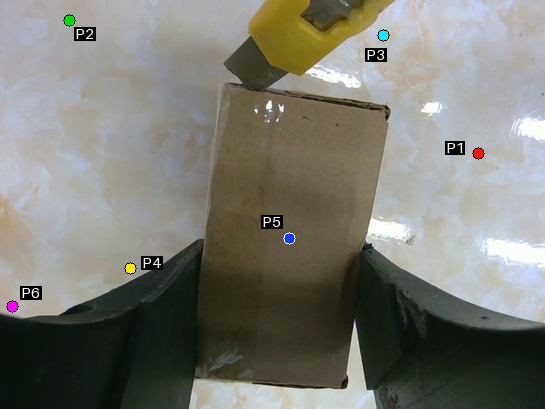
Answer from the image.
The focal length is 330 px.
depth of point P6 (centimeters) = 21.6
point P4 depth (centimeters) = 21.9
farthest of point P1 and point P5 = point P1
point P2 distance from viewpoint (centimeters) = 19.9
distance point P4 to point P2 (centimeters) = 15.7
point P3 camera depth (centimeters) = 21.4
